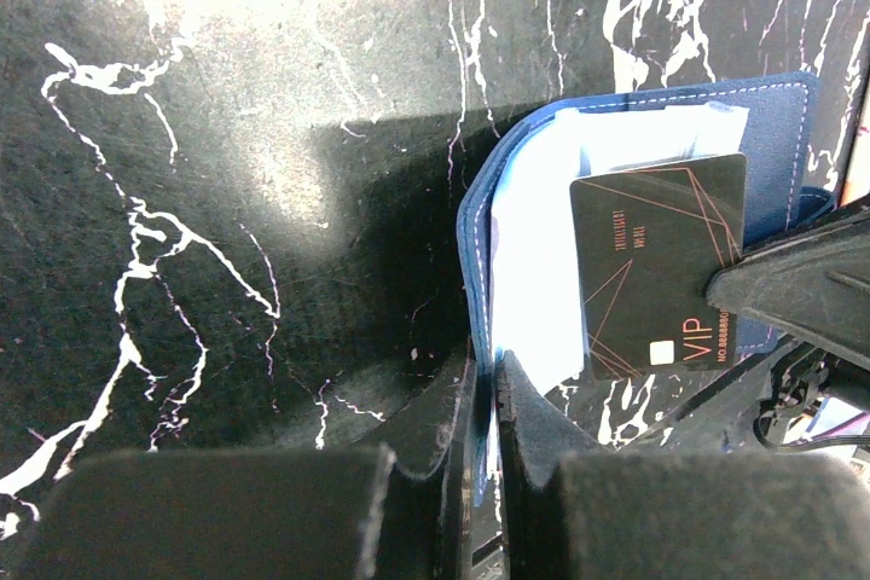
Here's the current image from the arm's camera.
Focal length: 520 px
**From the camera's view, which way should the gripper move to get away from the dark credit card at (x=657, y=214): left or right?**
left

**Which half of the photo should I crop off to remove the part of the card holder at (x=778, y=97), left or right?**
right

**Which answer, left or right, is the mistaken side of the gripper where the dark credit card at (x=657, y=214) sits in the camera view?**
left

